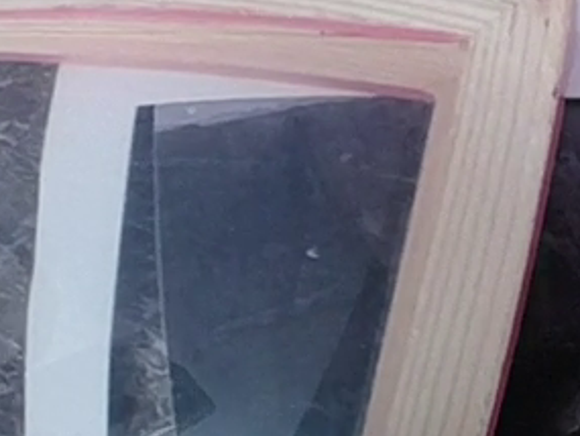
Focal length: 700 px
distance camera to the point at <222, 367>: 135 millimeters
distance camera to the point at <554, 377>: 110 millimeters
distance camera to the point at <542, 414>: 110 millimeters
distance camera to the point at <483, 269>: 101 millimeters
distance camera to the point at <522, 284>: 99 millimeters
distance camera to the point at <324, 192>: 130 millimeters
